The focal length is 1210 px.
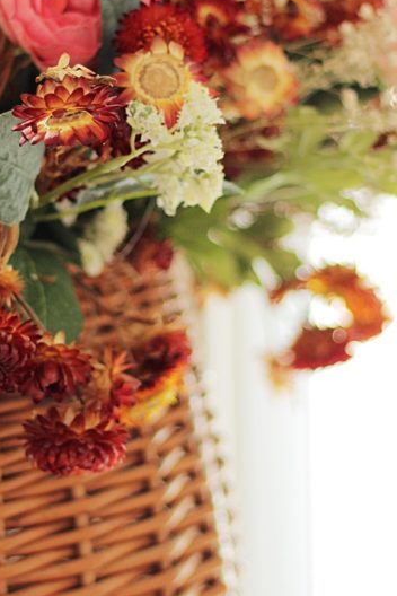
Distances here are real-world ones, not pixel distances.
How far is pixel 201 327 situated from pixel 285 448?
0.48 feet

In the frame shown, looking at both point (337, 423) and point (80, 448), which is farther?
point (337, 423)

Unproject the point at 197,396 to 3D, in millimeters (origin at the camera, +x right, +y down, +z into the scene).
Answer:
(-1, 61, 752)

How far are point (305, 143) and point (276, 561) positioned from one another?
1.74 ft

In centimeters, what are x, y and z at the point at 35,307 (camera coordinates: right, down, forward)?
(-8, 0, 56)

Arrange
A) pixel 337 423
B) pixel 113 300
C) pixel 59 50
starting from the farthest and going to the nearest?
pixel 337 423 > pixel 113 300 > pixel 59 50

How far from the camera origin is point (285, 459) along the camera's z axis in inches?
43.9

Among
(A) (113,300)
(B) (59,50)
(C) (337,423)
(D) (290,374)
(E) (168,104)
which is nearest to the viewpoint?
(E) (168,104)

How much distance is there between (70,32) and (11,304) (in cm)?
13

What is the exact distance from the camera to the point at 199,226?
27.4 inches

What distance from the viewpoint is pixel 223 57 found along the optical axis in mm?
620

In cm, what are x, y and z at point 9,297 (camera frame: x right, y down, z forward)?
(-8, 0, 51)

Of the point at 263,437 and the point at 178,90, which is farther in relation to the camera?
the point at 263,437

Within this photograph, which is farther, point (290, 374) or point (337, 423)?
point (337, 423)

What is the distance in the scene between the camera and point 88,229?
0.65 metres

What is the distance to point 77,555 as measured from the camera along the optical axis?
2.03ft

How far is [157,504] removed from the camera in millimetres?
653

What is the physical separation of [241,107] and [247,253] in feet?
0.53

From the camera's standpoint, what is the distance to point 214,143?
48 centimetres

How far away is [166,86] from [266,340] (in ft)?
2.31

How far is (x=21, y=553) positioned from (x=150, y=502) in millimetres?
81

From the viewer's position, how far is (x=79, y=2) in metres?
0.57

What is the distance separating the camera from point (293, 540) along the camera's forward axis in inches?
43.8
